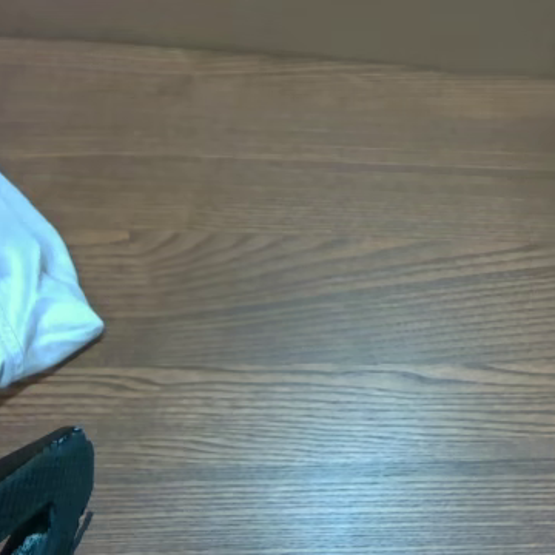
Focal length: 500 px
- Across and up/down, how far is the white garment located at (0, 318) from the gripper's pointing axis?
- 211mm left; 90mm down
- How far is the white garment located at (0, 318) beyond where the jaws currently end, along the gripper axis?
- approximately 202mm
